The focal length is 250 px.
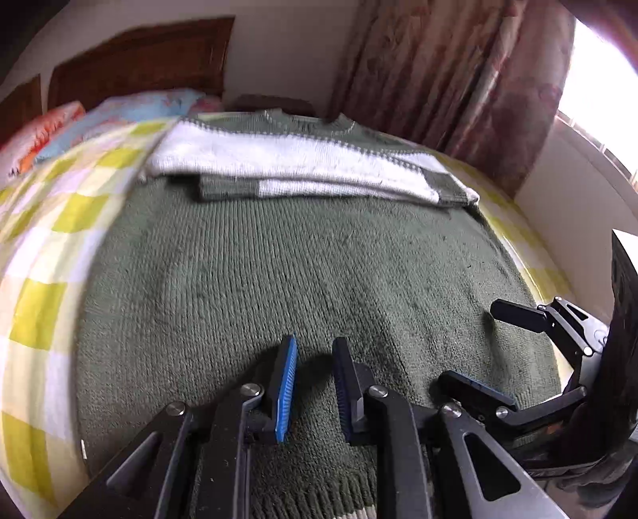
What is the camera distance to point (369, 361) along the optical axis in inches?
4.82

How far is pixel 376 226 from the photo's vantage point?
7.61 inches

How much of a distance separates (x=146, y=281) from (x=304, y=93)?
5.699ft

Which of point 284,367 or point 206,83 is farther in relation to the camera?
point 206,83

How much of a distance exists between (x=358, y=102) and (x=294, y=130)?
1.016m

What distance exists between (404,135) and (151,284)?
2.918 ft

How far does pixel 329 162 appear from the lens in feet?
0.724

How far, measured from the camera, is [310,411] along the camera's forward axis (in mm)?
101

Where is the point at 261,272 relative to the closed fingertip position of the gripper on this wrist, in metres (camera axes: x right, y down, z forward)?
(-0.031, -0.038, 0.012)

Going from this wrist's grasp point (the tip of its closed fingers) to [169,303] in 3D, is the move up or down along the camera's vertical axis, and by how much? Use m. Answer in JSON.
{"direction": "up", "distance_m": 0.021}

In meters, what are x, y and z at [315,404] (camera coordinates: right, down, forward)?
(0.000, 0.058, 0.104)

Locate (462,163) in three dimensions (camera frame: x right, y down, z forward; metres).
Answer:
(0.375, -0.293, 0.491)

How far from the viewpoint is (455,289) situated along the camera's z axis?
17.2 cm

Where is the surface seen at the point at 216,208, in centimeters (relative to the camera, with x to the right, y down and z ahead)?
(-7.4, -5.2, 16.8)

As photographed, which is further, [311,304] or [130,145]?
[130,145]

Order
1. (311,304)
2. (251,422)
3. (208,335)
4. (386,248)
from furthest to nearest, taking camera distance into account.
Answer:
(386,248) > (311,304) > (208,335) > (251,422)

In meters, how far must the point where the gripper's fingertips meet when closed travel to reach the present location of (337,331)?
0.014

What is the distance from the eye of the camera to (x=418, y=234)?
0.672 feet

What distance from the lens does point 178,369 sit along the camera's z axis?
9.7 centimetres

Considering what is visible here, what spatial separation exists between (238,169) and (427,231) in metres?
0.179

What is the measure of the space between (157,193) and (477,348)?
0.270m

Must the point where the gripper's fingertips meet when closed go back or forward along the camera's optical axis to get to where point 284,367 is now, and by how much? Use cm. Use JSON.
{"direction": "back", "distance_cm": 4.2}

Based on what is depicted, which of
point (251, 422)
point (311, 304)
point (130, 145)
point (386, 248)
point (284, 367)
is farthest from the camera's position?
point (130, 145)

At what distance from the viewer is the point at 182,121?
227 mm

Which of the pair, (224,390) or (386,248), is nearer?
(224,390)

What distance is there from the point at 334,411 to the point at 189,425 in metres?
0.068

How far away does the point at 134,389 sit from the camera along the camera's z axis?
8.3 centimetres
